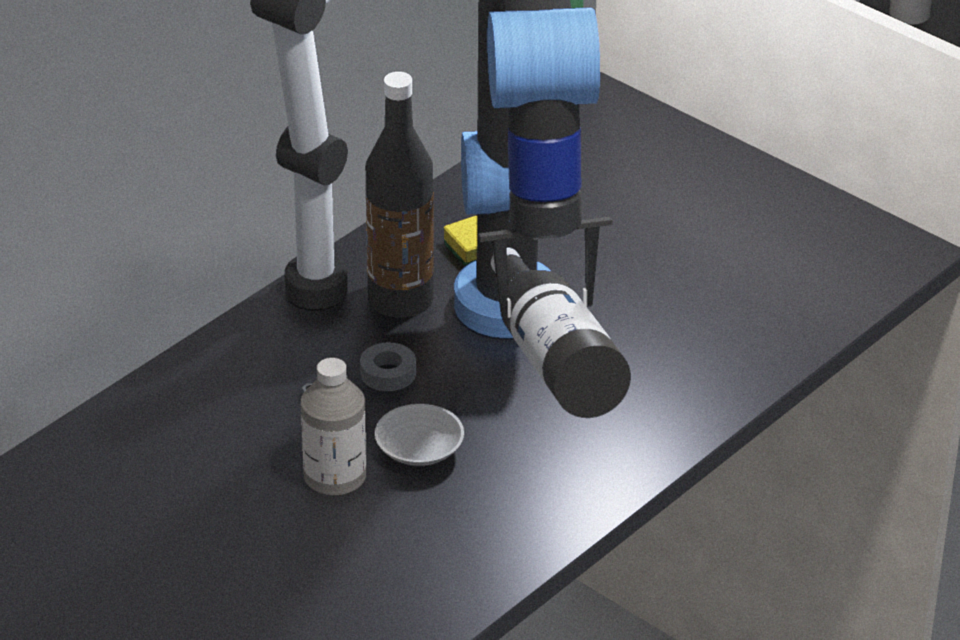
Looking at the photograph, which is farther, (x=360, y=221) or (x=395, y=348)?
(x=360, y=221)

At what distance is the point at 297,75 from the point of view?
3215 mm

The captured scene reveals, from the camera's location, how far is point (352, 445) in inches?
123.47

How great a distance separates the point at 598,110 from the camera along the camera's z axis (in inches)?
147.24

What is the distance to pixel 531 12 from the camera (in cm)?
282.2

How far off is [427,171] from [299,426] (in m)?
0.318

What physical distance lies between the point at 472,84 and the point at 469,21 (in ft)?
0.688

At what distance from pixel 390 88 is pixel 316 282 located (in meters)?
0.277

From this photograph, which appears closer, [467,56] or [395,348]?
[395,348]

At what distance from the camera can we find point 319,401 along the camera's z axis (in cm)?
310.8

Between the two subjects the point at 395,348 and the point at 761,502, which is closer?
the point at 395,348

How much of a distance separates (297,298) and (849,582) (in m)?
0.957

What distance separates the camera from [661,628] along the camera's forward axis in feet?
14.054

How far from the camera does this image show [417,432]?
10.646 feet

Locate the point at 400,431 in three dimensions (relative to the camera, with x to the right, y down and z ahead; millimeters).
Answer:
(-87, 121, 3243)

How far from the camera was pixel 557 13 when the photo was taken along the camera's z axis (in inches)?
110.92

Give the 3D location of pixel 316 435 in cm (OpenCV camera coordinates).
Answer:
(-17.1, 12.1, 312.4)

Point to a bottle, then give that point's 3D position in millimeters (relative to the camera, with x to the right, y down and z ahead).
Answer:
[399, 210], at (-90, -122, 3315)
